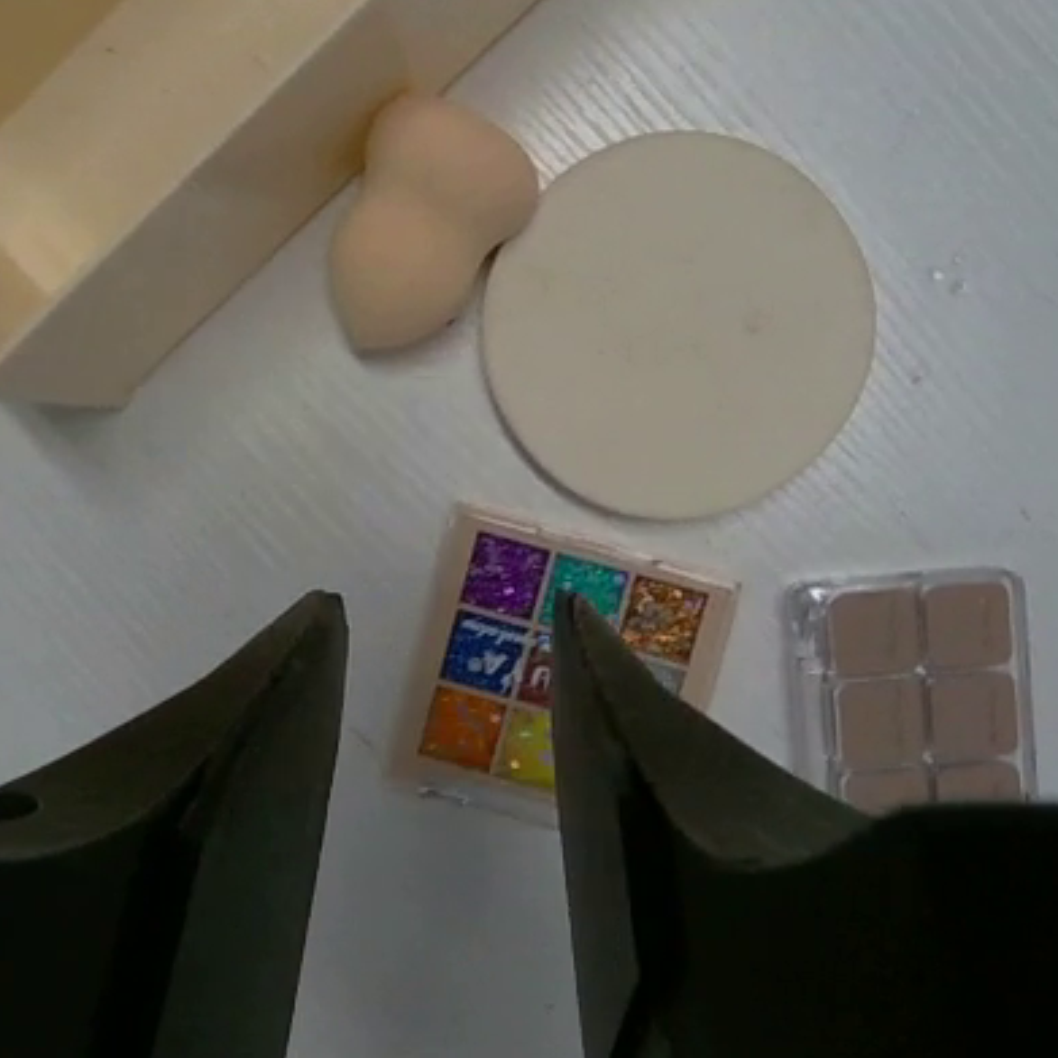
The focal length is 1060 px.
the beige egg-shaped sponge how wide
1.2 inches

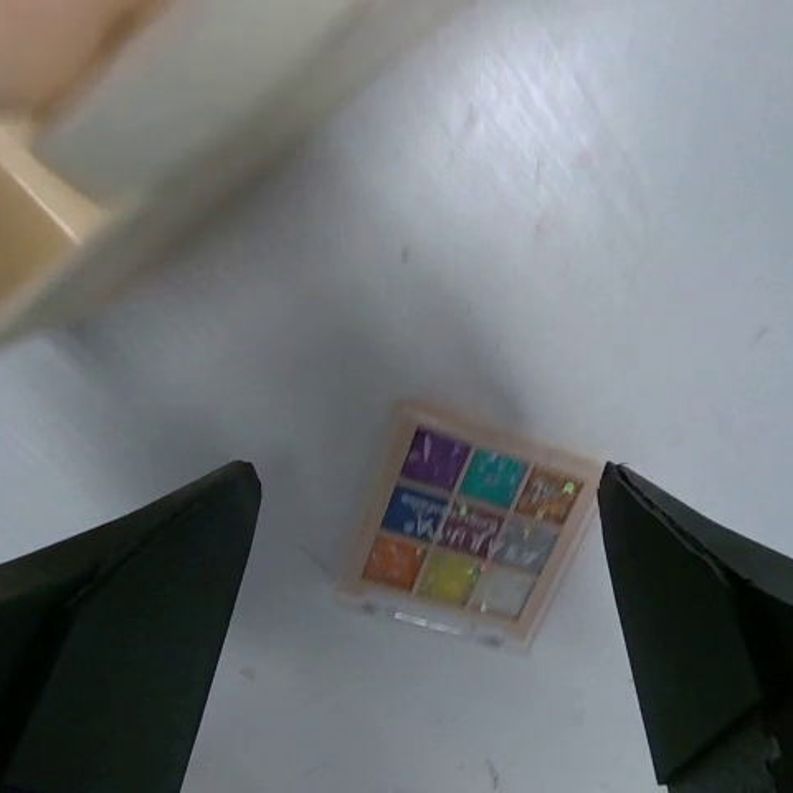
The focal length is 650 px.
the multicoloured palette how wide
2.7 inches

